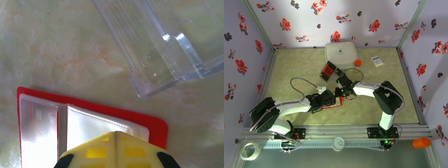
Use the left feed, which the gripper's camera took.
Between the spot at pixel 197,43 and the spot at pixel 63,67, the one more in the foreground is the spot at pixel 197,43.
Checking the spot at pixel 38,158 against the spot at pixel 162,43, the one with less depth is the spot at pixel 162,43.
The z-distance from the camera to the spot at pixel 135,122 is 9.6 cm.
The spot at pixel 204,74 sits 7.7 cm from the camera.
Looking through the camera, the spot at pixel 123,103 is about 10.2 cm away.
